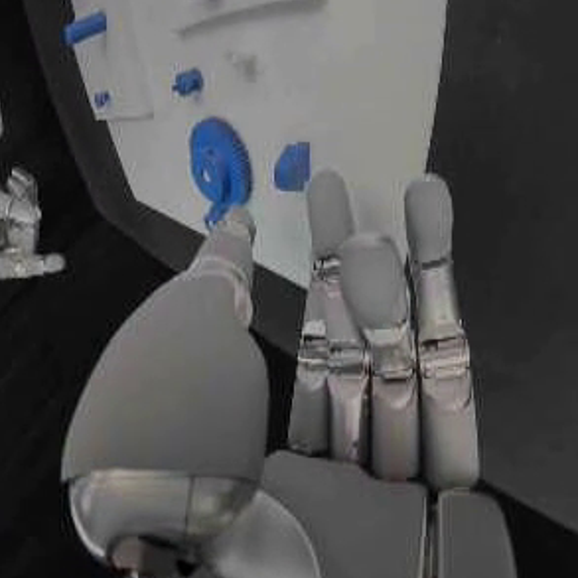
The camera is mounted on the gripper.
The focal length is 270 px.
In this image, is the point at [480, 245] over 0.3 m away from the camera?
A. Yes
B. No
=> B
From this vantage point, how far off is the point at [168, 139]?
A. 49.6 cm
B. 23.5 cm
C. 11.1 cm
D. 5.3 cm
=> B
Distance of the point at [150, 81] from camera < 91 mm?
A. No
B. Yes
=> A
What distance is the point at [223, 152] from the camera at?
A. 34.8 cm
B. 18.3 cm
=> B
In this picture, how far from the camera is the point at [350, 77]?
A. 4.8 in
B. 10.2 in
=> A
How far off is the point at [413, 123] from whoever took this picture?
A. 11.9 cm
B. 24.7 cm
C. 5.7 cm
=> A
